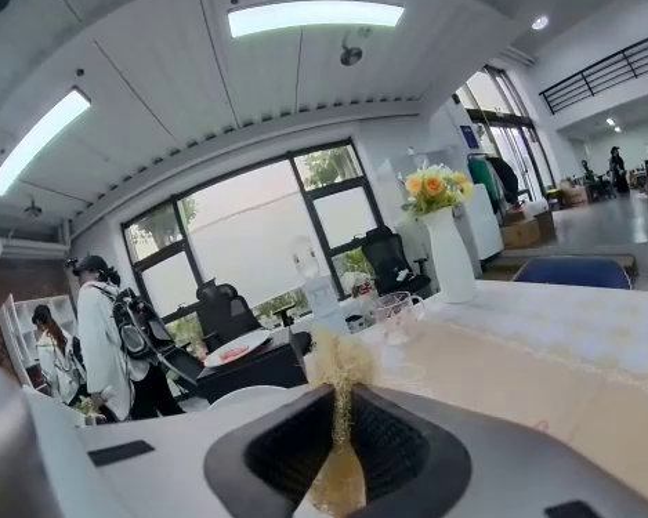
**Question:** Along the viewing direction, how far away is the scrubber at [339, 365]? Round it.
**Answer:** 0.10 m

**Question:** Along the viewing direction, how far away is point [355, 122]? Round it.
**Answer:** 2.74 m

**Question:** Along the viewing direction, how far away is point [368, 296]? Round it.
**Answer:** 2.45 m

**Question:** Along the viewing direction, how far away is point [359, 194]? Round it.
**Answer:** 3.00 m

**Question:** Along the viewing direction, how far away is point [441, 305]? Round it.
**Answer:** 0.47 m

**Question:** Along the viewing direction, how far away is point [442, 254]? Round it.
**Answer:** 0.46 m

